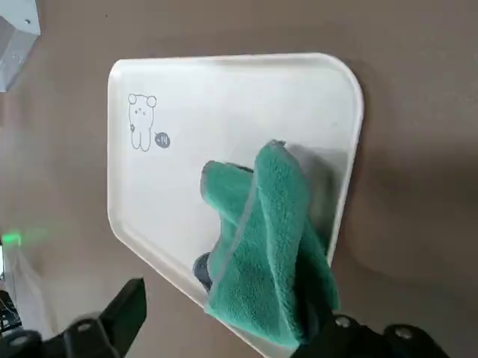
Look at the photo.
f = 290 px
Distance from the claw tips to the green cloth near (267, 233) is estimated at 4 cm.
